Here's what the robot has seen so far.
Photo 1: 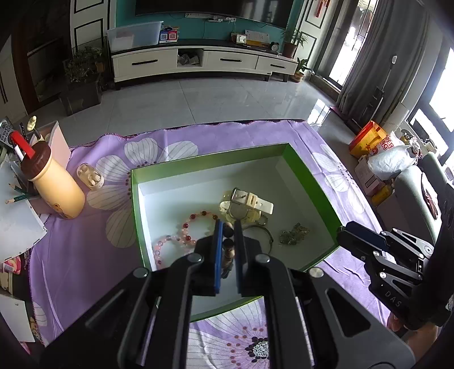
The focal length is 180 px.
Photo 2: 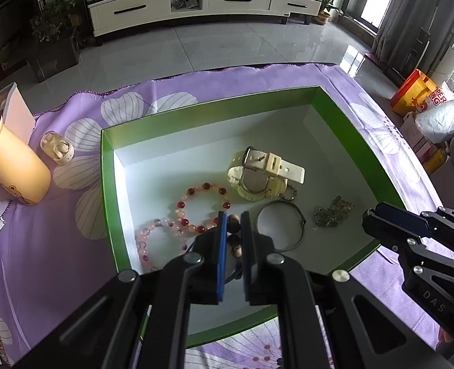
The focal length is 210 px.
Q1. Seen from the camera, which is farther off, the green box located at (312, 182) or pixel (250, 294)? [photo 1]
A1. The green box located at (312, 182)

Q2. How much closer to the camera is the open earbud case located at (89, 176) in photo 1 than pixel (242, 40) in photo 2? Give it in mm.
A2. 994 millimeters

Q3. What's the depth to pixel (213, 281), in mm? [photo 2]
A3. 75 millimeters

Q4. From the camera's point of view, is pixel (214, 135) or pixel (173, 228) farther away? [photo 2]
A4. Pixel (214, 135)

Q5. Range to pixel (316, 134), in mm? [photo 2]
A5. 286 millimeters

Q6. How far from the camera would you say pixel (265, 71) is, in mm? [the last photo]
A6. 366 millimeters

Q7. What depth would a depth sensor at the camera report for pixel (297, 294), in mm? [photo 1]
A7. 66 millimeters

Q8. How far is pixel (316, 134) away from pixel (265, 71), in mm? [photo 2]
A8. 177 millimeters

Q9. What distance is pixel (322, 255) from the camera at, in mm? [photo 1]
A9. 212 millimeters

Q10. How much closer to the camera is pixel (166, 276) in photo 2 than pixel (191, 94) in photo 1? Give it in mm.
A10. 1256 millimeters

